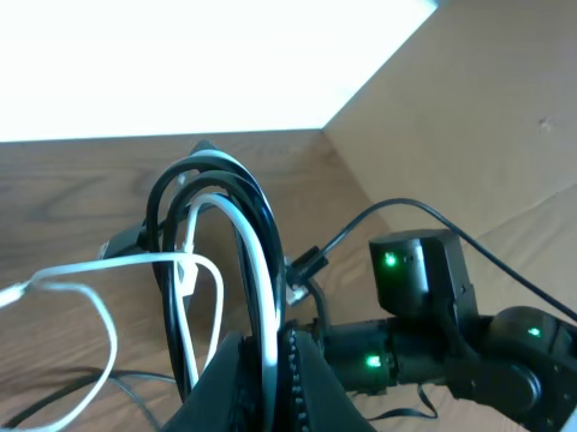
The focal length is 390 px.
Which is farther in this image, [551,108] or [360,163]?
[360,163]

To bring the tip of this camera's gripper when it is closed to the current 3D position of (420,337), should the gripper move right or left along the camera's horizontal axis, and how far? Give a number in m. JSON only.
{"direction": "right", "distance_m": 0.107}

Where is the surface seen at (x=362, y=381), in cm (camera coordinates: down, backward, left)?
(13.2, -31.3, -5.8)

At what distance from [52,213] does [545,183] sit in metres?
0.795

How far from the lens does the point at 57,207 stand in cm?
44.5

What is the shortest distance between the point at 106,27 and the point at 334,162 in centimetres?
61.6

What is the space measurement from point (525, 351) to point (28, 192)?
500 millimetres

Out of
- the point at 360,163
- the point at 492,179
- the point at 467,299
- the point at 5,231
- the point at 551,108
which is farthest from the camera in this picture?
the point at 360,163

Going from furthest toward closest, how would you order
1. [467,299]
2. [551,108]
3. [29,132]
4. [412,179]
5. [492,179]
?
[412,179], [492,179], [551,108], [29,132], [467,299]

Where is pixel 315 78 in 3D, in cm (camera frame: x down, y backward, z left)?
(-26.6, -75.8, -5.1)

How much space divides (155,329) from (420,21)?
760 millimetres

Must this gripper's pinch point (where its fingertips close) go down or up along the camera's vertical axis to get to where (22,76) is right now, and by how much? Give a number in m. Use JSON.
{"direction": "up", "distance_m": 0.181}

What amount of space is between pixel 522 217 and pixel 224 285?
583mm

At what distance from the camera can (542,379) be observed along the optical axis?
251 millimetres

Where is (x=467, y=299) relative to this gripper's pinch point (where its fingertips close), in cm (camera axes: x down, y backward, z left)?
(3.0, -20.8, -14.1)

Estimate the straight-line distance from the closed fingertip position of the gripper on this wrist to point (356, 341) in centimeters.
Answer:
24.4

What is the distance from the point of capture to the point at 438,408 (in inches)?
26.79

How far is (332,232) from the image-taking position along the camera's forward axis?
77.1cm

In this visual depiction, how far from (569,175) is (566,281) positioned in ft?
0.638

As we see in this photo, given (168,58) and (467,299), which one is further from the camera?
(168,58)

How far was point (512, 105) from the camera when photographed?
0.734 metres

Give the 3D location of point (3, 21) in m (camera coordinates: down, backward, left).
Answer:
(-0.177, -0.337, 0.258)

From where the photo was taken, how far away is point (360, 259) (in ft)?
2.556

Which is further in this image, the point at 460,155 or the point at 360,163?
the point at 360,163

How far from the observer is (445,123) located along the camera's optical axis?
2.655ft

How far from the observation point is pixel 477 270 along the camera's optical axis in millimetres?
826

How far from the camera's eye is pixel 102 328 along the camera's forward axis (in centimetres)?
40.6
